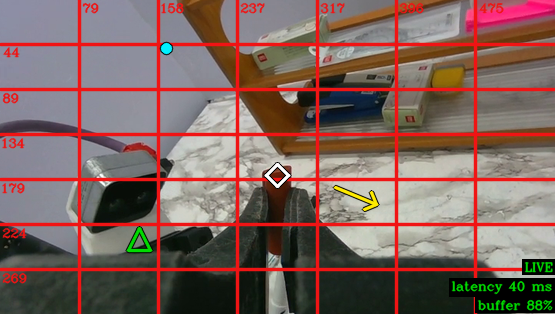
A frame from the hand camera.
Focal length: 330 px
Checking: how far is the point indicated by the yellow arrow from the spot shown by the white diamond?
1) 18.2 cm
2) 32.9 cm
2) 32.9 cm
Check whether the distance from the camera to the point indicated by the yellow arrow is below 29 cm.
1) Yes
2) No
2) No
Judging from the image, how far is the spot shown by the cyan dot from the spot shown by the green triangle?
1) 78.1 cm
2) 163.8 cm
1) 78.1 cm
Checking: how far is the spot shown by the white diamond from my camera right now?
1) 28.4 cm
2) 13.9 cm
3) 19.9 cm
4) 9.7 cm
2) 13.9 cm
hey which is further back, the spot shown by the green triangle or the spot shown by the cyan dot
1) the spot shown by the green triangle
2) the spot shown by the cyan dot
2) the spot shown by the cyan dot
